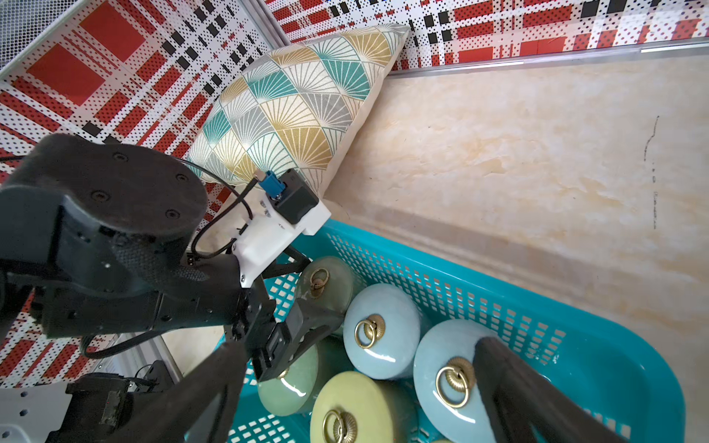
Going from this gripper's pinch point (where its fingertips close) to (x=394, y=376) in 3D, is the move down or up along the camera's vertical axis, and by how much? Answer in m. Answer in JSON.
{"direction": "down", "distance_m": 0.079}

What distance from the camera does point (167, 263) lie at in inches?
5.61

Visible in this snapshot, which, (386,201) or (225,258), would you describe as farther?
(386,201)

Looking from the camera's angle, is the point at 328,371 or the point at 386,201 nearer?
the point at 328,371

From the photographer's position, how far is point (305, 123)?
1.355ft

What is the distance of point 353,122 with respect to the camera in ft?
1.53

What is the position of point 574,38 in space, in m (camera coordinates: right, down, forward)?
(0.365, -0.280, 0.413)

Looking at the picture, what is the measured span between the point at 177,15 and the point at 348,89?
45.3 cm

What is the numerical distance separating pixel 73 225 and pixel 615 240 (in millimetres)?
436

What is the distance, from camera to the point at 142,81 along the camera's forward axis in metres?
0.54

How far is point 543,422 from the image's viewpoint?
0.07 metres

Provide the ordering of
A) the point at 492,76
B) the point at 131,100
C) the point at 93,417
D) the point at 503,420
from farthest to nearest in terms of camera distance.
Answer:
the point at 131,100 → the point at 492,76 → the point at 93,417 → the point at 503,420

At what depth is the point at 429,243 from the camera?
357 millimetres

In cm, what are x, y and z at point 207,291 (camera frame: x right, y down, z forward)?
(-11.2, 5.1, 18.7)

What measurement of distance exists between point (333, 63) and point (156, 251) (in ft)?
1.46

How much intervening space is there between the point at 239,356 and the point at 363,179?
407mm

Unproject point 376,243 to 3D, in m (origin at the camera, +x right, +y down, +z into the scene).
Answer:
(0.022, 0.025, 0.266)

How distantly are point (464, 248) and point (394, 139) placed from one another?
25.2cm

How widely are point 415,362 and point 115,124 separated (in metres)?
0.71

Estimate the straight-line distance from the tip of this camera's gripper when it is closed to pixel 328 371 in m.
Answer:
0.20

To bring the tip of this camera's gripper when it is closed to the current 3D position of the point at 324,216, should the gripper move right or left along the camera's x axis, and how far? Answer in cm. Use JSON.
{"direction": "left", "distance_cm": 2.9}

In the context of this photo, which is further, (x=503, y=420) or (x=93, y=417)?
(x=93, y=417)

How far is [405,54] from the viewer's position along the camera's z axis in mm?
592

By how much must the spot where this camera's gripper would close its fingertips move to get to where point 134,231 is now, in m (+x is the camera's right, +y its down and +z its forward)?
(-0.102, -0.045, 0.017)

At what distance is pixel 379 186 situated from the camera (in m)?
0.45

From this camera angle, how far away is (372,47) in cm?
48.7

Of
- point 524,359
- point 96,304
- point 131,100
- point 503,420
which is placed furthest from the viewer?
point 131,100
